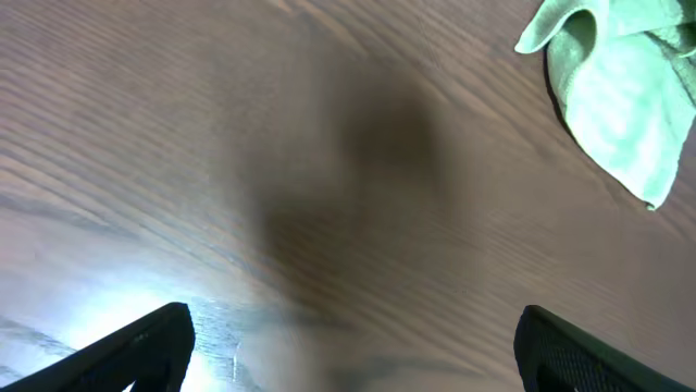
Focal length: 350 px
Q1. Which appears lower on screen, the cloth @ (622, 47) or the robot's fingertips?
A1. the robot's fingertips

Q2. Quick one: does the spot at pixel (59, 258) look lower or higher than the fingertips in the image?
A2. higher

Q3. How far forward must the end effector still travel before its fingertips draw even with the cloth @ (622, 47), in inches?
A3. 11.7 inches

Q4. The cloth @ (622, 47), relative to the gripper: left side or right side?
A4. right

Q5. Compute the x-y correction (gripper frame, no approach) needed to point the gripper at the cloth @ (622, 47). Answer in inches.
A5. right 10.3 inches, up 2.1 inches

